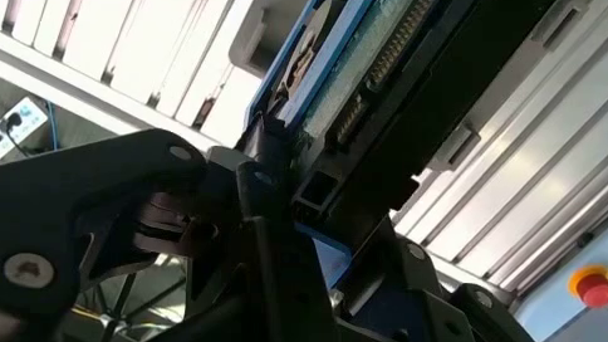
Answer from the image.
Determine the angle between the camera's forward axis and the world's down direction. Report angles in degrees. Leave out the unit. 29
